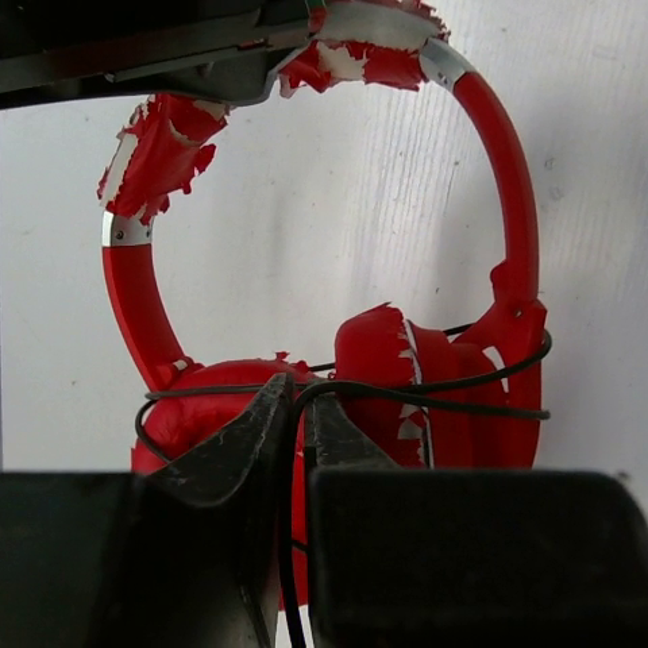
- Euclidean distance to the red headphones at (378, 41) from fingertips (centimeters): 10.1
